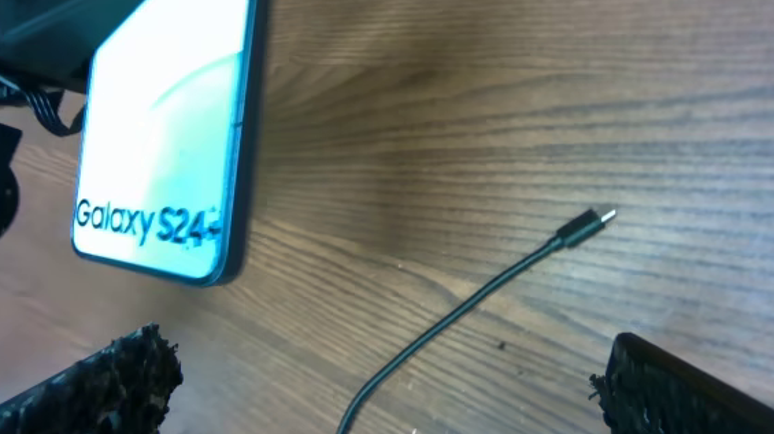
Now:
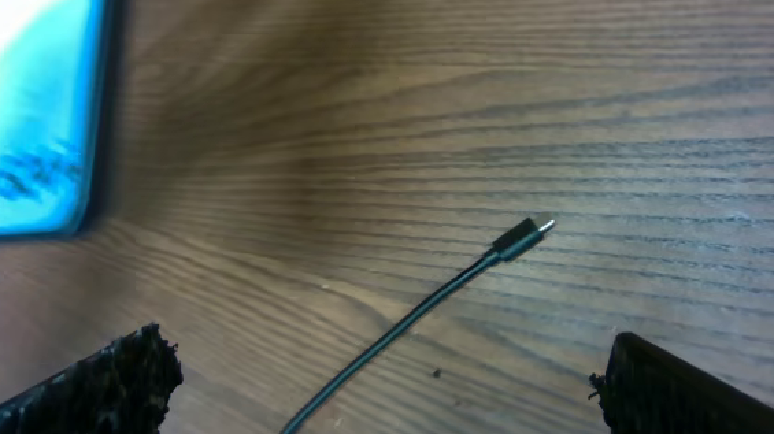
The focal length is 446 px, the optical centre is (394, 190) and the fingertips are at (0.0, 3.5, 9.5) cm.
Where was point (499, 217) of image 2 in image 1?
[563, 207]
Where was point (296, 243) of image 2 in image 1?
[373, 227]
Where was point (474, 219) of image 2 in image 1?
[540, 209]
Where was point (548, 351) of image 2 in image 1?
[606, 329]
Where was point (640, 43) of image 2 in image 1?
[704, 48]
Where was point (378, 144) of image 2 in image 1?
[450, 140]
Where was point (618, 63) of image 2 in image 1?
[682, 68]
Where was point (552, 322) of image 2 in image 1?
[611, 303]
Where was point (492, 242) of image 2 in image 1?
[556, 231]
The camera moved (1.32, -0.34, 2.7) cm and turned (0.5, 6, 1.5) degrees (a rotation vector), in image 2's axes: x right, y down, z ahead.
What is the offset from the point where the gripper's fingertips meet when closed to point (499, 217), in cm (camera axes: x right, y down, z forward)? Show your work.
Match in image 1: (563, 207)
Lens distortion: small
With the camera's turn undone = (563, 207) rotated by (-0.5, -6, -1.5) degrees = (512, 207)
Disparity in x = 512 − 499 = 13 px
Pixels from centre = 512 − 394 = 118 px
Depth = (focal length × move right − pixels from centre × move ahead) ÷ disparity = (446 × 1.32 − 118 × 2.7) ÷ 13 = (588.72 − 318.6) ÷ 13 = 270.12 ÷ 13 = 20.8 cm
Right of the camera = (x − centre x) × depth ÷ focal length = (499 − 394) × 20.8 ÷ 446 = 4.9 cm
Down from the camera = (y − centre y) × depth ÷ focal length = (217 − 190) × 20.8 ÷ 446 = 1.3 cm
Offset = (right, down, depth) − fingertips = (4.9, 1.3, 20.8) − (0.0, 3.5, 9.5) = (4.9, -2.2, 11.3) cm
Between the fingers? no
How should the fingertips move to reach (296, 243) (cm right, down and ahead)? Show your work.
Match in image 1: (373, 227)
Lens distortion: small
With the camera's turn undone = (373, 227) rotated by (-0.5, -6, -1.5) degrees = (327, 232)
Disparity in x = 327 − 296 = 31 px
Pixels from centre = 327 − 394 = -67 px
Depth = (focal length × move right − pixels from centre × move ahead) ÷ disparity = (446 × 1.32 − (-67) × 2.7) ÷ 31 = (588.72 − (-180.9)) ÷ 31 = 769.62 ÷ 31 = 24.8 cm
Right of the camera = (x − centre x) × depth ÷ focal length = (296 − 394) × 24.8 ÷ 446 = -5.4 cm
Down from the camera = (y − centre y) × depth ÷ focal length = (243 − 190) × 24.8 ÷ 446 = 2.9 cm
Offset = (right, down, depth) − fingertips = (-5.4, 2.9, 24.8) − (0.0, 3.5, 9.5) = (-5.4, -0.6, 15.3) cm
Between the fingers? no
